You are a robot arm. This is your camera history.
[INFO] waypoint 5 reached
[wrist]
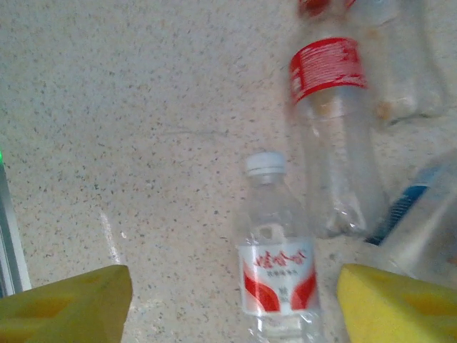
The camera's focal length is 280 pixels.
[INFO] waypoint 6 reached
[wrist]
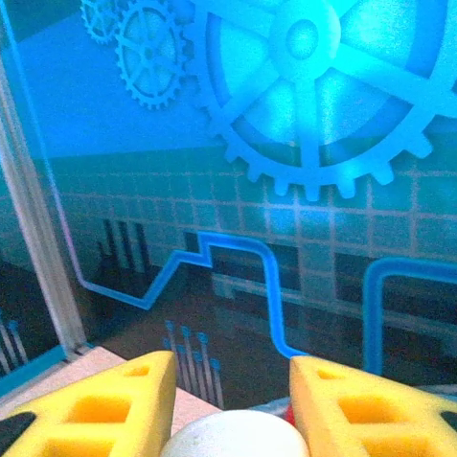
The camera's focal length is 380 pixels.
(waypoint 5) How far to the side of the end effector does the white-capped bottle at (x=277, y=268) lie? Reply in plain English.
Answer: It's 0.032 m right.
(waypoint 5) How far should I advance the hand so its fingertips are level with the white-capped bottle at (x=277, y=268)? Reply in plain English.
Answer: The white-capped bottle at (x=277, y=268) is 0.079 m ahead.
